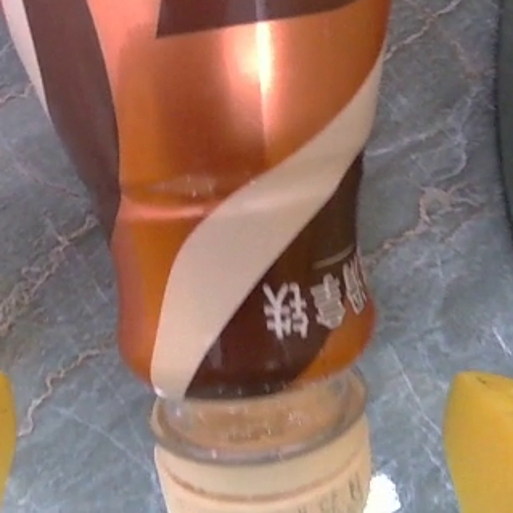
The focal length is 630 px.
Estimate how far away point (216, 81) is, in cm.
6.5
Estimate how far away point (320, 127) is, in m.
0.070
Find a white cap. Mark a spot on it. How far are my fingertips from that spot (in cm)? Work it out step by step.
Where the fingertips would meet: at (230, 400), depth ≈ 9.3 cm
White cap: at (298, 505), depth ≈ 8.2 cm
Ahead = object depth − fingertip depth = 8.2 − 9.3 = -1.1 cm
Right of the fingertips ≈ 0.9 cm
Down from the fingertips ≈ 1.0 cm
Distance = √(ahead² + right² + down²) = √((-1.1)² + 0.9² + 1.0²) = 1.7 cm
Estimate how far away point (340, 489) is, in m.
0.084
